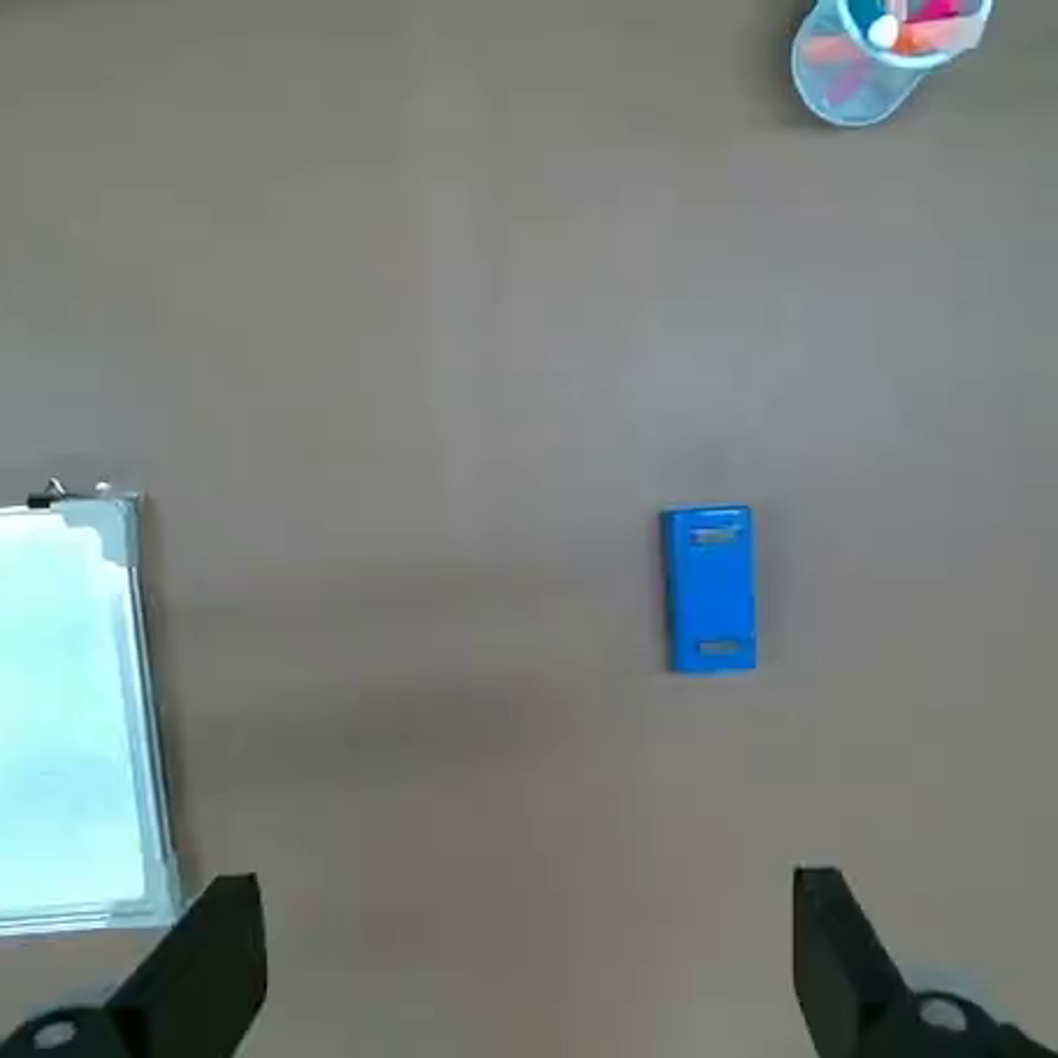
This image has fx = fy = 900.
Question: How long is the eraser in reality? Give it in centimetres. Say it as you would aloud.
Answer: eleven centimetres

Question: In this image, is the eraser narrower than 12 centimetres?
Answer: yep

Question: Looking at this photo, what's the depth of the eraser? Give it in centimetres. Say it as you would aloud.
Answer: fifty-eight centimetres

